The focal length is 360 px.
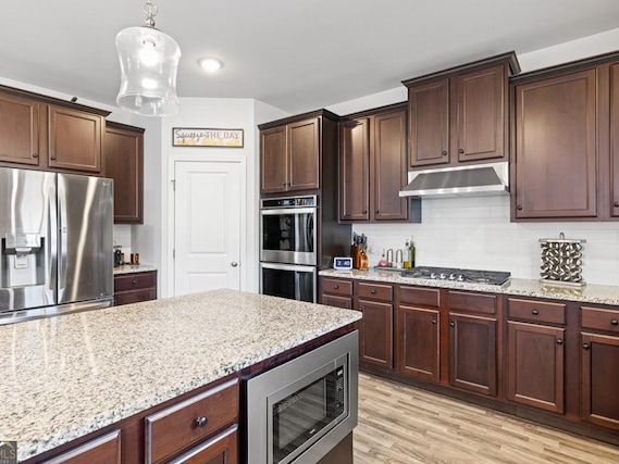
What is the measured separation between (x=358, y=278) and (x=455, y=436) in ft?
4.41

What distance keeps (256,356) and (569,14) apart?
2.91 meters

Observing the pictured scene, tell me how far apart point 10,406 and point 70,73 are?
3308 millimetres

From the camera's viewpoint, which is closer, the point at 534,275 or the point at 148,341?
the point at 148,341

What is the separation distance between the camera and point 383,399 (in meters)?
2.85

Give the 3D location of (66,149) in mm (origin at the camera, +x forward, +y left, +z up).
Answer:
(3131, 2145, 730)

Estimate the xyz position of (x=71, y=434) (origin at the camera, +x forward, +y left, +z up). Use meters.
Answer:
(0.73, 0.49, -0.42)

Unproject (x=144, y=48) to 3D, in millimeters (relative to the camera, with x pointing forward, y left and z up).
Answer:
(1491, 691, 767)

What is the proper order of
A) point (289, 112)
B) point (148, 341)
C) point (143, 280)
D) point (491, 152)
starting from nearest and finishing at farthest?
1. point (148, 341)
2. point (491, 152)
3. point (143, 280)
4. point (289, 112)

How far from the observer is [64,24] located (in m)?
2.40

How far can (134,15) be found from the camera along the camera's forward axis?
2.33 metres

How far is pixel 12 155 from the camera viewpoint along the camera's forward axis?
2817mm

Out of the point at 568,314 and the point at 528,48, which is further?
the point at 528,48

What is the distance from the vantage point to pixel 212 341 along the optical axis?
128 cm

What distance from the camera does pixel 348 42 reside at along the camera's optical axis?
2.76 metres

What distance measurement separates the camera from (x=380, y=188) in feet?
11.5

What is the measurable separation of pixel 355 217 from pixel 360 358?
1321 millimetres

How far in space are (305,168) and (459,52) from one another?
161 centimetres

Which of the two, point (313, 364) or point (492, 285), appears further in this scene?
point (492, 285)

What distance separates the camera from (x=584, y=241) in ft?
8.88

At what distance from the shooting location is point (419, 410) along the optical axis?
269 cm

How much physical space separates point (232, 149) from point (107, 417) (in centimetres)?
337

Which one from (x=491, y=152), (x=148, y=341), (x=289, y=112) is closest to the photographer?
(x=148, y=341)
